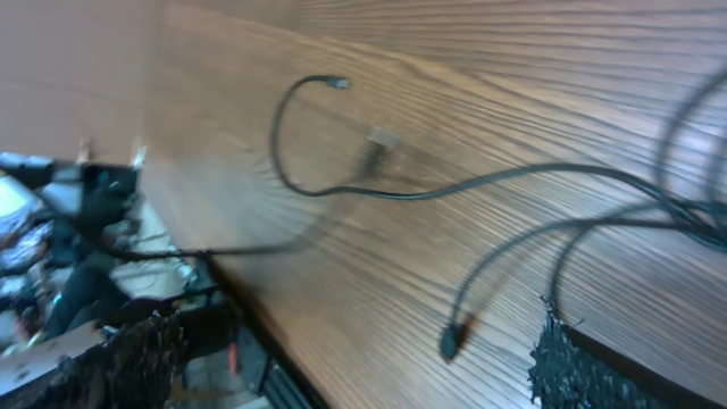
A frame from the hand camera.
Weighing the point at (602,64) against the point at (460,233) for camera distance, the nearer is the point at (602,64).
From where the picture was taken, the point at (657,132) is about 21 centimeters away.
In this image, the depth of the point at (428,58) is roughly 32 centimeters.
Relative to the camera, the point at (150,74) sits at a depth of 81 centimeters.
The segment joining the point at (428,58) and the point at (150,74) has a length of 74 centimeters.
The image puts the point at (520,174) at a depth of 26 centimeters.
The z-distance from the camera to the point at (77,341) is 38 centimeters.
